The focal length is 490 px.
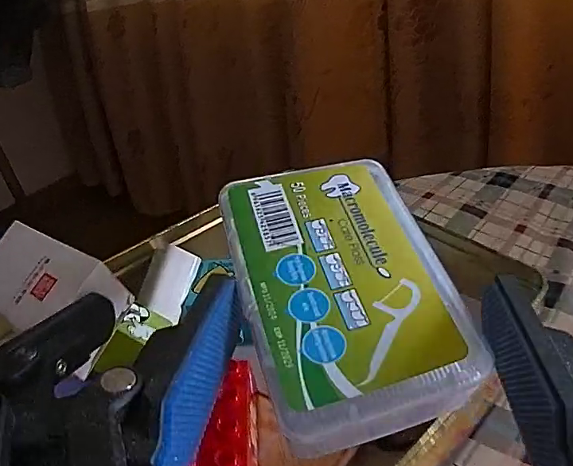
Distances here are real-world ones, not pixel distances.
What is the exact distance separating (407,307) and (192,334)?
0.162ft

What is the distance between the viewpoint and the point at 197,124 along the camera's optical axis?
1.093m

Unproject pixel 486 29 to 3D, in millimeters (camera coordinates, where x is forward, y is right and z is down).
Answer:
(582, 269, -274)

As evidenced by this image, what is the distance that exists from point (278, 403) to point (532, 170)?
36.8 cm

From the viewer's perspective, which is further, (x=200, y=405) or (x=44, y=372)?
(x=44, y=372)

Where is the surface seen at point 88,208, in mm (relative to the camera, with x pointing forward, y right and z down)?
(1667, -716, -68)

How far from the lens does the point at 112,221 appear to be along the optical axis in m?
1.565

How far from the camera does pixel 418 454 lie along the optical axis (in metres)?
0.160

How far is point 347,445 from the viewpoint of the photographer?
4.04 inches

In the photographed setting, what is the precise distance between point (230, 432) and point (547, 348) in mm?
135

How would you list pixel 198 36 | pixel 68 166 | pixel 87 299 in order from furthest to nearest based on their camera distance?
pixel 68 166, pixel 198 36, pixel 87 299

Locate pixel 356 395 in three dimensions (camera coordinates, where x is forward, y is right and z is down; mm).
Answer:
(100, 14, 35)

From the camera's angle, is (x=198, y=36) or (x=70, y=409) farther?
(x=198, y=36)

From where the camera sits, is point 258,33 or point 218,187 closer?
point 258,33

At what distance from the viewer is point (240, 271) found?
0.401 feet

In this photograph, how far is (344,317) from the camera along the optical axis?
0.111 meters

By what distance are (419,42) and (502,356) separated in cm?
67.6

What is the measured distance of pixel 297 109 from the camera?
755 millimetres

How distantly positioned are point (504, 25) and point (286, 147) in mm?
506

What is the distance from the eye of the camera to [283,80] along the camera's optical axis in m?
0.795

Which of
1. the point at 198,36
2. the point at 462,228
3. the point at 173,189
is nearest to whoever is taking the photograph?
the point at 462,228

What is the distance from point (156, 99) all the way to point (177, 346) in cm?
125.6

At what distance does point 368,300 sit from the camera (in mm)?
113
